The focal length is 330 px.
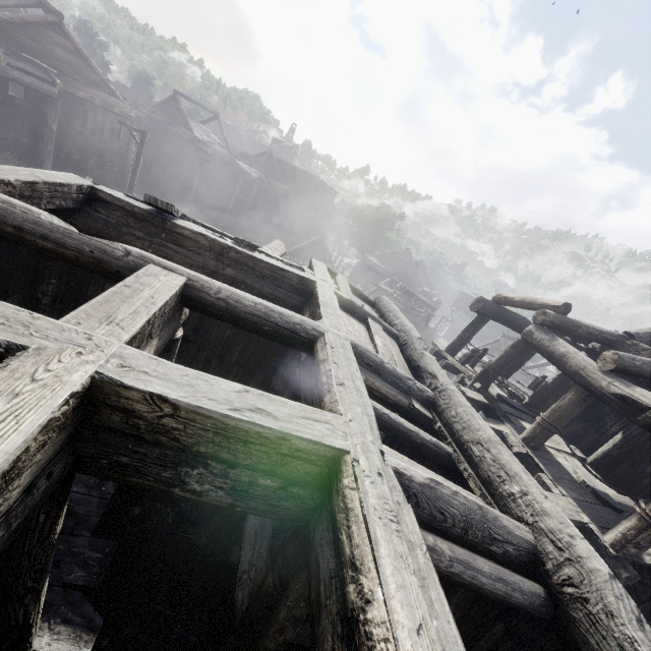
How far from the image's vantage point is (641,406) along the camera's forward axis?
18.3ft

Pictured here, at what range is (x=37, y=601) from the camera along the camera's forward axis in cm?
247

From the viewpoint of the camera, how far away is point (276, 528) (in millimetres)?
5062

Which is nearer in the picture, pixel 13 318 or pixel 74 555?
pixel 13 318

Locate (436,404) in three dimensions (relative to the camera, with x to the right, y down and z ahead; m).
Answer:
(1.67, 1.18, 4.87)

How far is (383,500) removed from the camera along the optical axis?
2051mm

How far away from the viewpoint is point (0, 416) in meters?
1.45

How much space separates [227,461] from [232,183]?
40.4 m

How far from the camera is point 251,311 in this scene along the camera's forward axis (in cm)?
395

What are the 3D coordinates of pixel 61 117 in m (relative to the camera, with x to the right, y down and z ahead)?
(-16.13, -12.71, 19.89)

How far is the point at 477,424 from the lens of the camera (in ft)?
13.8

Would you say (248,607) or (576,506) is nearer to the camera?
(248,607)

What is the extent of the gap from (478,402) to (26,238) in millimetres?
9053

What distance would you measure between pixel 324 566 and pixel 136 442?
1.44 meters

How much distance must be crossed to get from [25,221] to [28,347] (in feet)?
7.64

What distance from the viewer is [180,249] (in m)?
5.98

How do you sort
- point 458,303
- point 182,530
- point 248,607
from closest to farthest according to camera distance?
point 248,607
point 182,530
point 458,303

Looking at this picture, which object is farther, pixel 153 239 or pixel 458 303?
pixel 458 303

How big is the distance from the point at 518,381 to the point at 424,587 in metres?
13.4

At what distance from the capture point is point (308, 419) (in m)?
2.46

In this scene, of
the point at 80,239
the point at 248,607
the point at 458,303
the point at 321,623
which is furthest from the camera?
the point at 458,303

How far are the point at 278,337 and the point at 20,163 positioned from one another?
23.5 metres

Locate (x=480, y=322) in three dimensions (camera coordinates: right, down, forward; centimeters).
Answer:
(518, -8, 1086)
